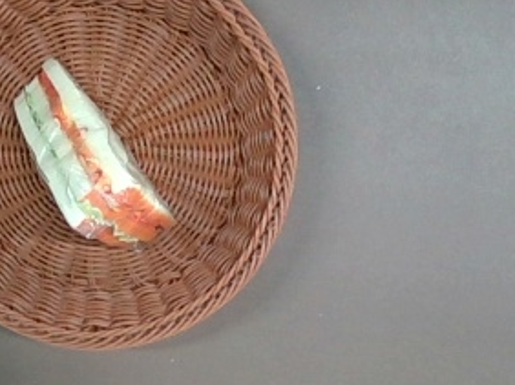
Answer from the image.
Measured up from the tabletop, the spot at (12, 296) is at 4.0 cm.
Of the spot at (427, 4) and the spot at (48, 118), the spot at (427, 4) is lower.
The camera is 57.2 cm above the tabletop.
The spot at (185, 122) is 1.5 cm above the tabletop.
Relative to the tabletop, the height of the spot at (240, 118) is 2.2 cm.
